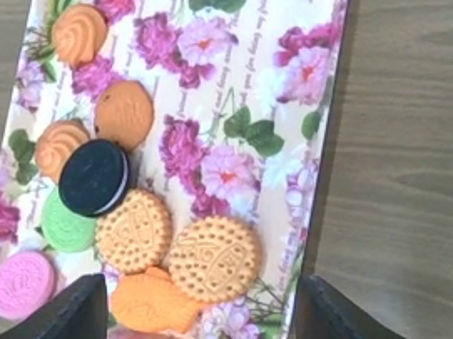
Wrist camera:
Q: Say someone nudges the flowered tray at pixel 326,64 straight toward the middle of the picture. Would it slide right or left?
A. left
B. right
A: A.
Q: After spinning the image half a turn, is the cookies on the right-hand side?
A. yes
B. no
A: A.
